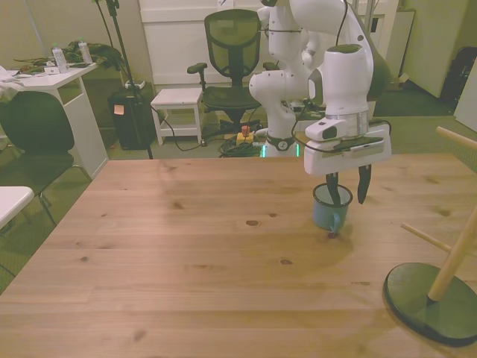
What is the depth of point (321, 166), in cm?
63.4
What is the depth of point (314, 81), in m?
0.65
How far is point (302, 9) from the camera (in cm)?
71.9
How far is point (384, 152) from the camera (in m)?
0.66
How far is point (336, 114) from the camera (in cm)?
61.2
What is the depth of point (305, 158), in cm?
64.7
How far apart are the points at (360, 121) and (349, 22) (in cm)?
27.8
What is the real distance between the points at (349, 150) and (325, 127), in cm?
8.4
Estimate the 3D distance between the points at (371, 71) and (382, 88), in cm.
4.5
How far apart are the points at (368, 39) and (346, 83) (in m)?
0.20
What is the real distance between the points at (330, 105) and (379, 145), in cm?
14.9
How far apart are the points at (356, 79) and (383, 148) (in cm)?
17.6
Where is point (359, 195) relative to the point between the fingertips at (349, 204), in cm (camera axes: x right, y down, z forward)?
2.5, -2.1, 0.1
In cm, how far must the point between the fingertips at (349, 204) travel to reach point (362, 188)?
5.0
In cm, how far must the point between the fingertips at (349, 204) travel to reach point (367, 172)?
8.6
